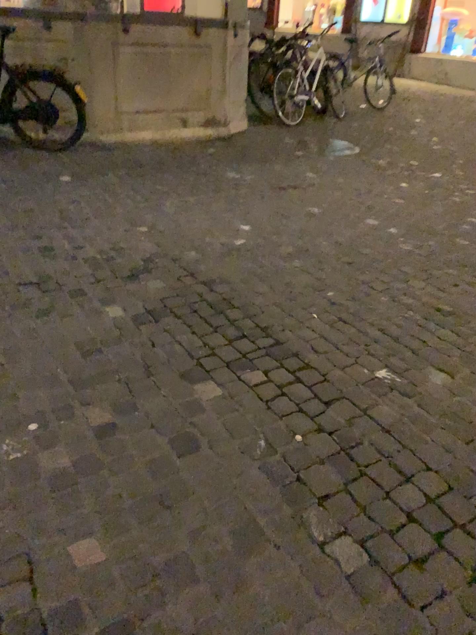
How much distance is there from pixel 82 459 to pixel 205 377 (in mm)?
564

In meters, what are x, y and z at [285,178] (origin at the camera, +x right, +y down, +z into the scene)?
(0.41, -1.13, 4.50)

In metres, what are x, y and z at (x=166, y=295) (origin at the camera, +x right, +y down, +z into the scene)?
(-0.34, -0.07, 2.54)

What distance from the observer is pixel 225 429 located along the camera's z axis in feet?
5.73

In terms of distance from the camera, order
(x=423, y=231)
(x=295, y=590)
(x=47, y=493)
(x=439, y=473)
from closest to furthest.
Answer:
(x=295, y=590) < (x=47, y=493) < (x=439, y=473) < (x=423, y=231)

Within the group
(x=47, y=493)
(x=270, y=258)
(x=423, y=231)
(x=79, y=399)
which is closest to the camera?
(x=47, y=493)

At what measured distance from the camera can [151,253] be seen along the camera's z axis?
9.73 ft

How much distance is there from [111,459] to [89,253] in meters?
1.58

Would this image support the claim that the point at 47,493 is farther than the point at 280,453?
No

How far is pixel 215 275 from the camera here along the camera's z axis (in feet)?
9.09

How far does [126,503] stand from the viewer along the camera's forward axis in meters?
1.45

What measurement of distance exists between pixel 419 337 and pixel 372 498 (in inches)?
39.7

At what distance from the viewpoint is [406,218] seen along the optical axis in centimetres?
381

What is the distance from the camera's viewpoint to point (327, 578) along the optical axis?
1313 millimetres

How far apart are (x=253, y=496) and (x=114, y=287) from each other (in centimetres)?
139

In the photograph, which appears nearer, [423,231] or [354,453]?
[354,453]

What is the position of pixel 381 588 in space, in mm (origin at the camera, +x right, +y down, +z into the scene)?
(359, 687, 1304)

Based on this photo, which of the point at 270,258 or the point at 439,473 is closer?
the point at 439,473

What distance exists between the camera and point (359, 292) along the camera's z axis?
2.69 metres

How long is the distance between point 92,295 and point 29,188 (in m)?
1.70

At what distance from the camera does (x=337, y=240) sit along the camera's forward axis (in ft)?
10.9

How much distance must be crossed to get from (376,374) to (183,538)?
104cm

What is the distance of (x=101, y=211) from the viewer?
3.49m
